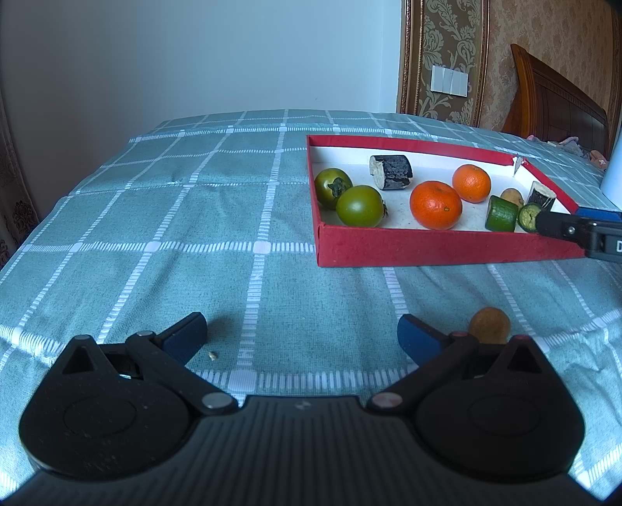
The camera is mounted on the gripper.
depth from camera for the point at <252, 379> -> 0.130 meters.
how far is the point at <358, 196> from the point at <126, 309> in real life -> 0.178 meters.
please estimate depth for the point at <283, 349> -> 0.145 meters.
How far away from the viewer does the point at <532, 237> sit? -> 0.174 meters.
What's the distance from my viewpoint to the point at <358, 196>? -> 0.206 meters.
